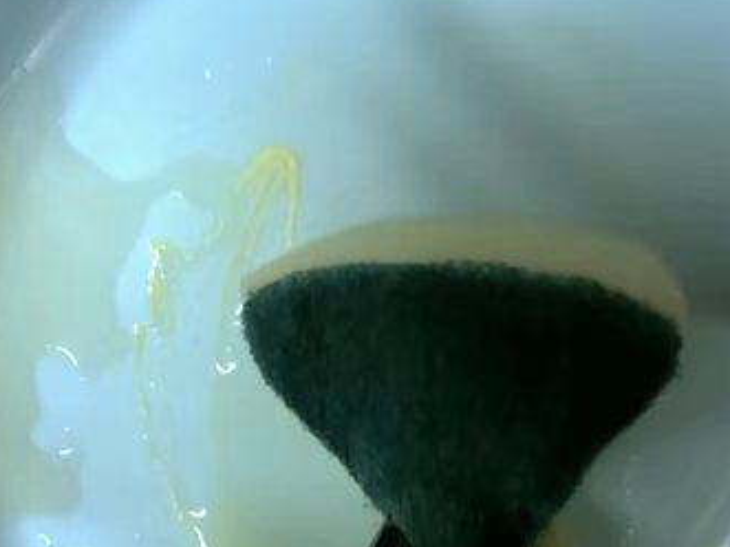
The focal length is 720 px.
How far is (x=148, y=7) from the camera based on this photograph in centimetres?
10.5

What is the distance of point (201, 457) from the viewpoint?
11.3 cm

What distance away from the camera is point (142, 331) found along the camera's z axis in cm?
11.0

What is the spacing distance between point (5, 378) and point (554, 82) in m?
0.093

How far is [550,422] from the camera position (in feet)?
0.274

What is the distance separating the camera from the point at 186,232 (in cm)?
10.8

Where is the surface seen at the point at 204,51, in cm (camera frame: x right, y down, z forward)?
(-2.2, -3.1, 10.6)

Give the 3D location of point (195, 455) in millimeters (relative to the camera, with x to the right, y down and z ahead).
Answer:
(-26, 28, 113)

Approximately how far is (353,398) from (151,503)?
4.6 cm

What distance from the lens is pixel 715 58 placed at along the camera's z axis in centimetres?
11.3

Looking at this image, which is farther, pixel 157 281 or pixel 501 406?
pixel 157 281

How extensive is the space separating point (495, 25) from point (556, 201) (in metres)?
0.029

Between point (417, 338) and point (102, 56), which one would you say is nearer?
point (417, 338)

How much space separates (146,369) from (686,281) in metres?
0.088

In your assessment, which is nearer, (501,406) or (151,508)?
(501,406)

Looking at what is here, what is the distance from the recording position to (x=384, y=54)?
10.8 cm

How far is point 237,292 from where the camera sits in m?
0.110

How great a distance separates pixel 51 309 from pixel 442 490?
6.3cm

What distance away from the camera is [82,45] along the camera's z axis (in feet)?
0.345

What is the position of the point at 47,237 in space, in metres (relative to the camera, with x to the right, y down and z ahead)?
(-0.045, -0.005, 0.108)

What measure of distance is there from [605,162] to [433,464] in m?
0.059
